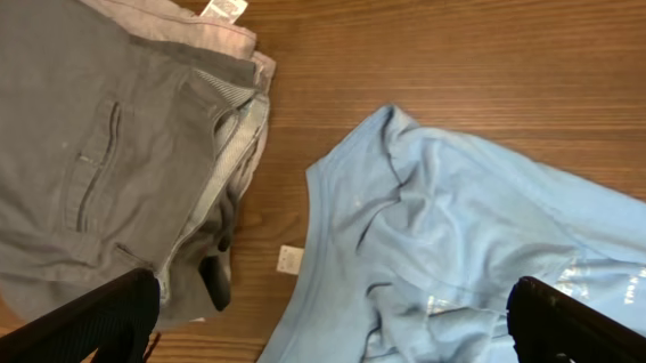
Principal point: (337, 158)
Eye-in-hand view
Query: Estimate the white tag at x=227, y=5's position minus the fingertip point, component-wise along the camera axes x right, y up, z backward, in millimeters.
Result: (-119, 202, -310)
